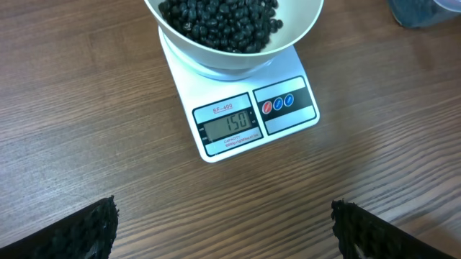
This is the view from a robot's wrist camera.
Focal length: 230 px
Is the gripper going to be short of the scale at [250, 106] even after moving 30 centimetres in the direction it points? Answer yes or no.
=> No
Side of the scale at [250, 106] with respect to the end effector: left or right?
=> Right
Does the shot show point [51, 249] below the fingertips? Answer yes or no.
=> Yes
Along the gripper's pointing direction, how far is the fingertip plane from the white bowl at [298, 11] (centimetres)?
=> 20 centimetres
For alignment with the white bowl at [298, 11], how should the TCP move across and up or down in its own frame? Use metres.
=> 0.07 metres to the right / 0.08 metres up
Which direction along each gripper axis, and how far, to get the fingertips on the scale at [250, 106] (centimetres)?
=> 2 centimetres to the right / 2 centimetres down / 18 centimetres forward
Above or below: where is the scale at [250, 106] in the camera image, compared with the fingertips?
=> Above
